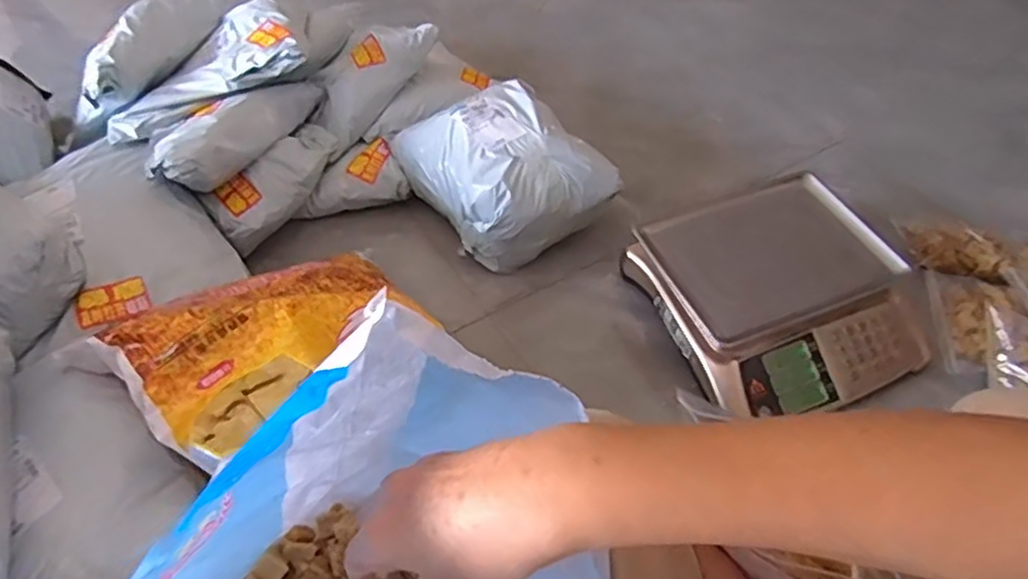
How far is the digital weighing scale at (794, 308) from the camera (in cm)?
100.9
